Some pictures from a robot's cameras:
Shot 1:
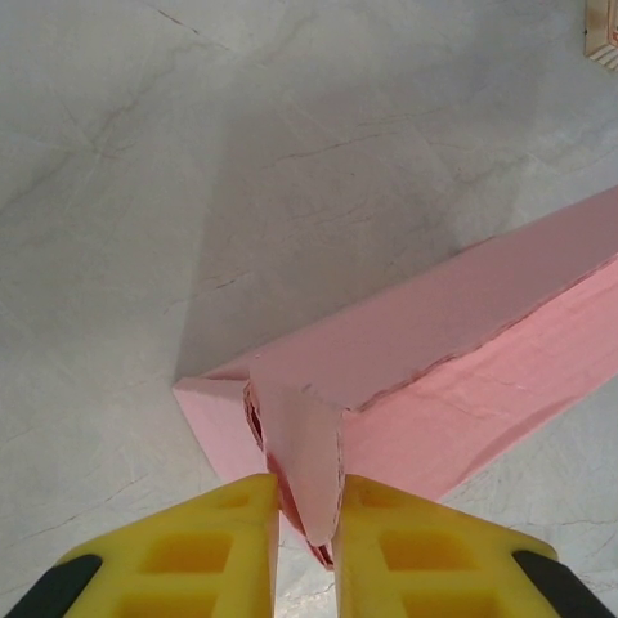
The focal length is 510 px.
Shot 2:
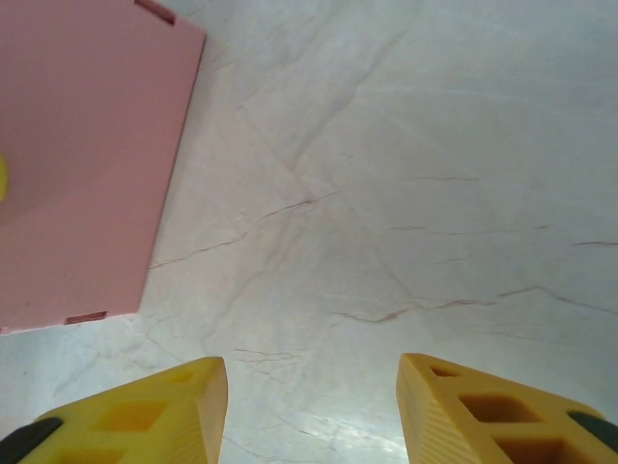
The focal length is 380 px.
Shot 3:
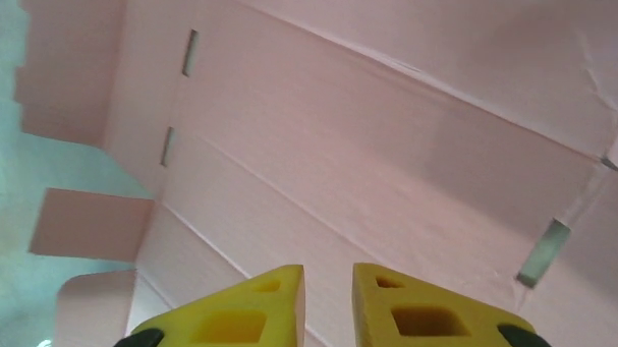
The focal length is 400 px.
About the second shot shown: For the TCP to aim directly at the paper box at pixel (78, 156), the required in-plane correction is 3.8 inches to the left and 1.3 inches up.
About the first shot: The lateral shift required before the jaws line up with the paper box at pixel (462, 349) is 1.2 inches to the right.
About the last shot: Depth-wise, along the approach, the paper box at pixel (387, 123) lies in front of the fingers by 1.8 inches.
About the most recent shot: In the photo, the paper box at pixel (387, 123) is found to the right of the gripper.
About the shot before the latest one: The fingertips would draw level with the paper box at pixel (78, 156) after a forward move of 3.4 inches.
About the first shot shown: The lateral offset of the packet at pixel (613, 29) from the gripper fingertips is 7.3 inches to the right.
